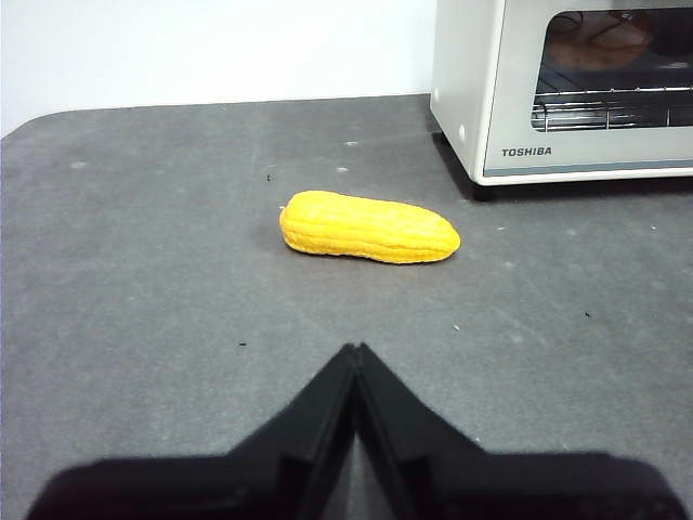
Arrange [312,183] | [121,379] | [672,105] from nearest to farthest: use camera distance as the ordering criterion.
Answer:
[121,379]
[672,105]
[312,183]

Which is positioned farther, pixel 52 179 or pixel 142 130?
pixel 142 130

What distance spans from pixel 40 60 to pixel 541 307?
2.320 ft

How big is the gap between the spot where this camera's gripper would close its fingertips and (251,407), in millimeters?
155

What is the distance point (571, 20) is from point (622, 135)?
107 millimetres

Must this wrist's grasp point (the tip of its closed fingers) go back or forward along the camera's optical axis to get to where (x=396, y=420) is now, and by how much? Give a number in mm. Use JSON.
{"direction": "back", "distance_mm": 35}

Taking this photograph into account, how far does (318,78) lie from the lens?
0.716 m

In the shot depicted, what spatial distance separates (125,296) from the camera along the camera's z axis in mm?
341

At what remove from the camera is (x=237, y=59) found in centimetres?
69.0

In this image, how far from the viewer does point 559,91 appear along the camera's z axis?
1.227ft

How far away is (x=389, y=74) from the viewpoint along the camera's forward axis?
2.371 ft

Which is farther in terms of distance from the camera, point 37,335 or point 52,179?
point 52,179

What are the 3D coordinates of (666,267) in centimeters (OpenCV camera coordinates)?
(22.3, 0.4, 35.4)

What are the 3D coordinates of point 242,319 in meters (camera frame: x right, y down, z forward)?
(-0.073, 0.038, 0.319)

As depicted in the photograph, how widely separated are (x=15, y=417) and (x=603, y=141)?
442 mm

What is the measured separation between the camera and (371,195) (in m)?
0.461

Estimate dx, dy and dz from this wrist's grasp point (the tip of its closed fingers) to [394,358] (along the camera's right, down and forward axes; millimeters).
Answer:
(22, 27, 163)

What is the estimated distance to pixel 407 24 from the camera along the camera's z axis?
686 millimetres

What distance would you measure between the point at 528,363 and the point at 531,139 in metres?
0.197

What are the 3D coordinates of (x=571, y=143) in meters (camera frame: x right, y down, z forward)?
(0.174, -0.095, 0.398)

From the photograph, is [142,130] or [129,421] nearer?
[129,421]

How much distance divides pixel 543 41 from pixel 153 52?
1.757 feet

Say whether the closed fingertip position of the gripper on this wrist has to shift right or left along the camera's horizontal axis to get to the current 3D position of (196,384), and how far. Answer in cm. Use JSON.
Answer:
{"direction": "left", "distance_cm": 8.9}

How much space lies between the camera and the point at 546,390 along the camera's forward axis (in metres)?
0.264

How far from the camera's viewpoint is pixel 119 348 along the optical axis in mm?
299

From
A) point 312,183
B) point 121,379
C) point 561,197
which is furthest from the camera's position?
point 312,183

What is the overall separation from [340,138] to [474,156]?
0.740 feet
